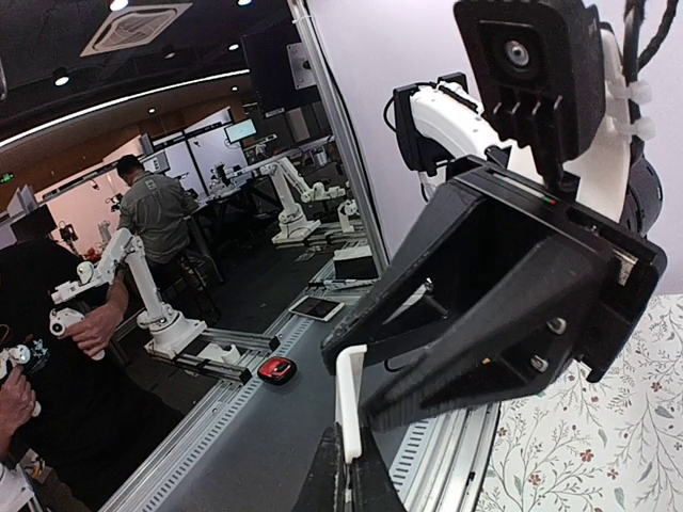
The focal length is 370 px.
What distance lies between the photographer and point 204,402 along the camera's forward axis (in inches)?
27.46

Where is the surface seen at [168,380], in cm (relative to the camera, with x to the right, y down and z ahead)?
(-121.3, 87.1, 222.7)

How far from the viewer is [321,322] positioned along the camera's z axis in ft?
2.81

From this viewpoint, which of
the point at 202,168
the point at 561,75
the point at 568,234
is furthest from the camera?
the point at 202,168

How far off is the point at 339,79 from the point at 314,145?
0.28 meters

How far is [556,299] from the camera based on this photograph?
0.292ft

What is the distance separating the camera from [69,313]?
0.64 meters

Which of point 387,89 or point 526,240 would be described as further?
point 387,89

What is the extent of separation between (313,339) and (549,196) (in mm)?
728

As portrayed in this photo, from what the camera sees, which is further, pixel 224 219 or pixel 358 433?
pixel 224 219

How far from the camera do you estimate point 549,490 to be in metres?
0.33

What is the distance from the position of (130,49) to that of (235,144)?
175.8 cm

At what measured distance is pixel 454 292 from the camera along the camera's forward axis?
0.15 metres

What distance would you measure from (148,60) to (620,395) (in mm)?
5082

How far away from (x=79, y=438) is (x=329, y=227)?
3.637 ft

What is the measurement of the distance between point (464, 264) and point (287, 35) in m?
0.81

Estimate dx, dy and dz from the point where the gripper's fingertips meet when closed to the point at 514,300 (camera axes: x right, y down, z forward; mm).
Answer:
(47, -40, 1)

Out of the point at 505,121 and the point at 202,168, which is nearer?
the point at 505,121

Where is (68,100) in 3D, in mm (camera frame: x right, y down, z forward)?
(-3406, -1910, 3354)

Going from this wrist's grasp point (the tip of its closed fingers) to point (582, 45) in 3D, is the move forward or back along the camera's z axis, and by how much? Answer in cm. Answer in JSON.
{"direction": "back", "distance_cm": 2.9}

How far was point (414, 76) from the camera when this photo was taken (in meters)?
0.61

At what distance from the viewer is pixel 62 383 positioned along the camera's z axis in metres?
0.64

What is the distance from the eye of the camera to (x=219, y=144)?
3793 mm

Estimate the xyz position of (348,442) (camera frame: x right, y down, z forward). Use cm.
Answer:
(0.1, 4.2, 7.4)

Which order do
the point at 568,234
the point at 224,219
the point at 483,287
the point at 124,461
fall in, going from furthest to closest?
the point at 224,219, the point at 124,461, the point at 483,287, the point at 568,234

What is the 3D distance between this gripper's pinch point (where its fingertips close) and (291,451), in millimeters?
513

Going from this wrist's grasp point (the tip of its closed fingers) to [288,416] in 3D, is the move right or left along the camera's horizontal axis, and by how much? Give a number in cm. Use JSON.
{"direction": "left", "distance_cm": 9.8}
